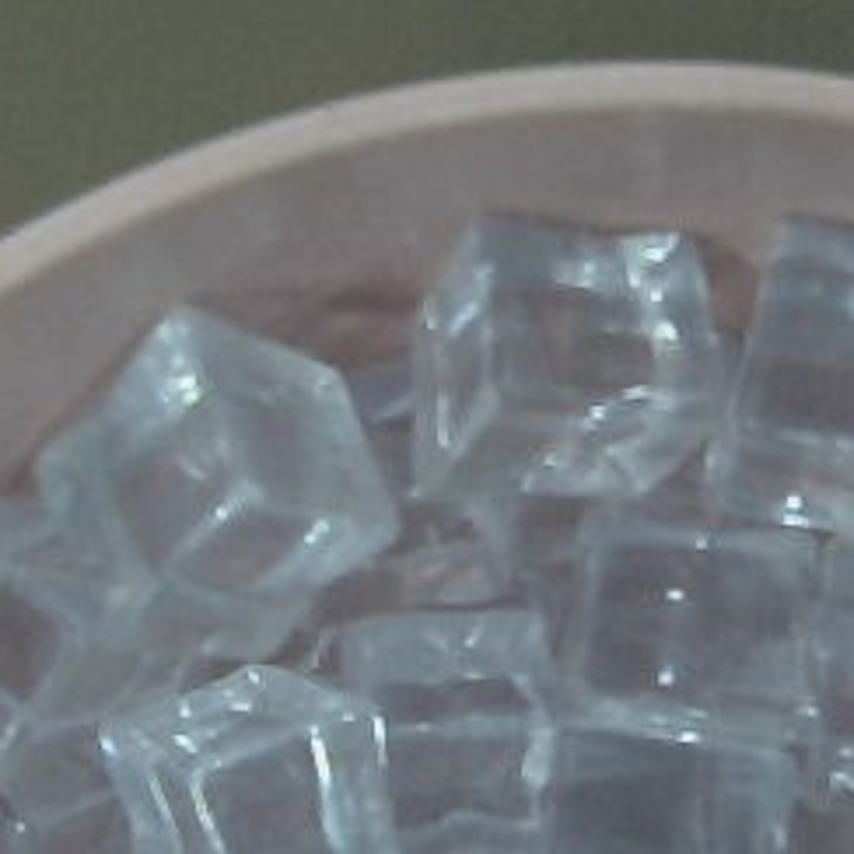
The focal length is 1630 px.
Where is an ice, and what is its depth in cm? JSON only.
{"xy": [565, 344], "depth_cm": 15.1}
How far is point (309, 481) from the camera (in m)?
0.145
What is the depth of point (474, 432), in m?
0.151
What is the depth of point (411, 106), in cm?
12.4
